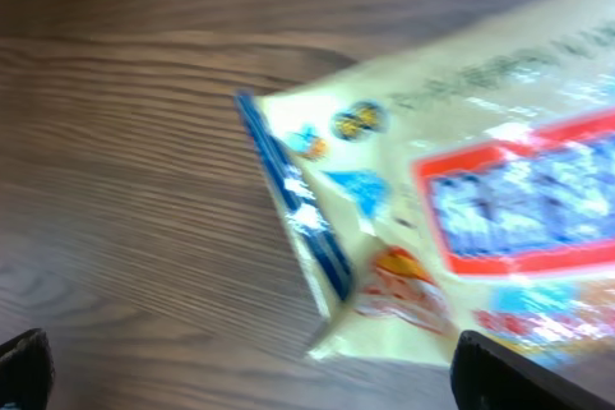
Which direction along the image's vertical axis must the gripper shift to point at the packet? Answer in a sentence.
Move the hand up.
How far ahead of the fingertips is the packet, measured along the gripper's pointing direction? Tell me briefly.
5.6 cm from the fingertips.
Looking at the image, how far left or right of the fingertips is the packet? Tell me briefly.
Something like 6.9 cm to the right.
